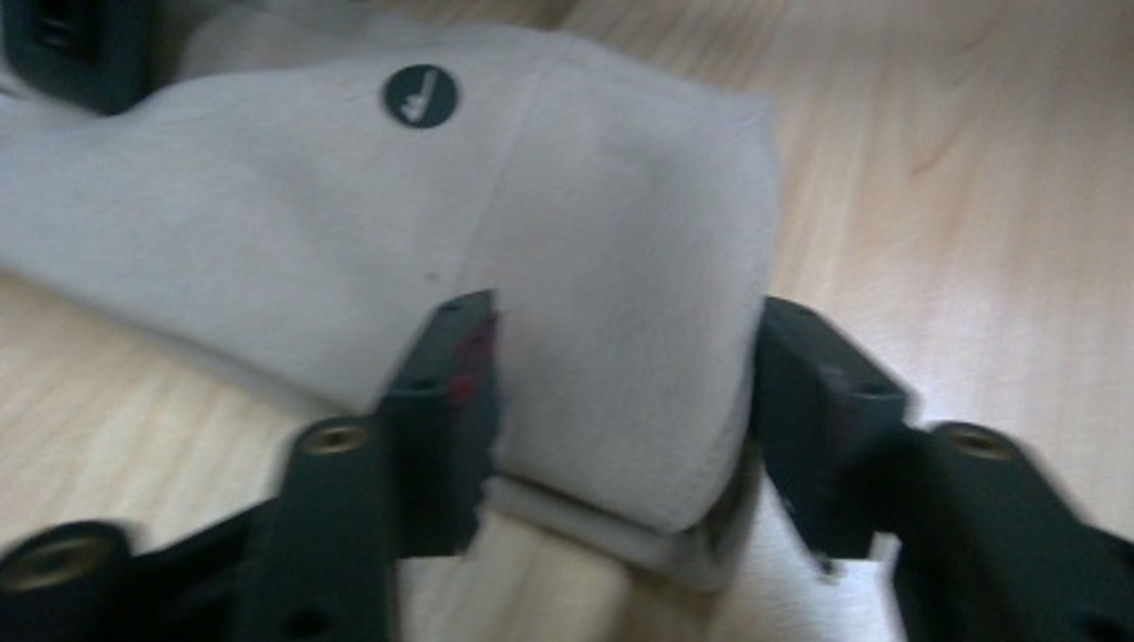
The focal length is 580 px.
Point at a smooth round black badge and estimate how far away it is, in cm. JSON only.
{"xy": [418, 94], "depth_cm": 11.9}
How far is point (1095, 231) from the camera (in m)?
0.127
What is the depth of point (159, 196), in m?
0.115
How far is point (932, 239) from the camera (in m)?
0.128
